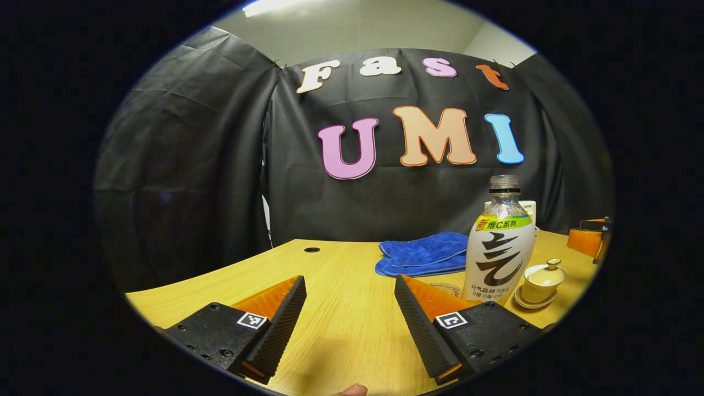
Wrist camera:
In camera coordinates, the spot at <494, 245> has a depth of 3.7 in.
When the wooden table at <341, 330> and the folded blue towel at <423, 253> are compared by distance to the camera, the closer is the wooden table.
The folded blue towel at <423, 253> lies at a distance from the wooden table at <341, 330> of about 12.3 in.
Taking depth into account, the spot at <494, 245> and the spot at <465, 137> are 30.1 in apart.
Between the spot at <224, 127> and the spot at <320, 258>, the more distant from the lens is the spot at <224, 127>.
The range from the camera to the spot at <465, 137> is 24.8 in.
